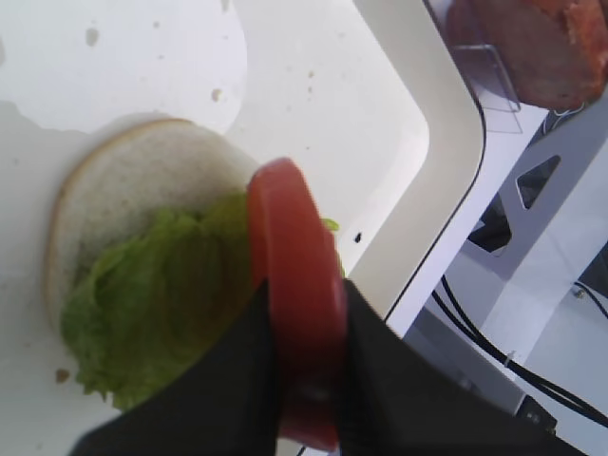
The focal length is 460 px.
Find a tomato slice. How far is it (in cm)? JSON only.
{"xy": [294, 256], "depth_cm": 9.4}
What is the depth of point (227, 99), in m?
0.16
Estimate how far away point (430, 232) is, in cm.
21.3
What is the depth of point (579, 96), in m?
0.18
